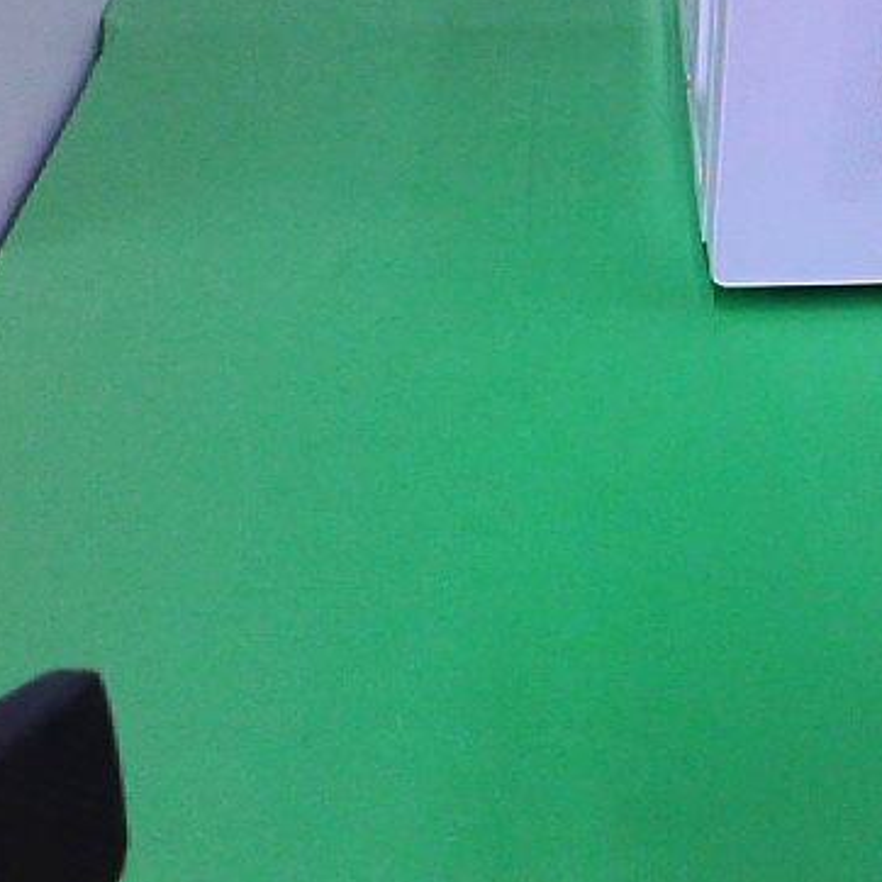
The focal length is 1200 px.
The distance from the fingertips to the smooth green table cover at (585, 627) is thirteen inches.
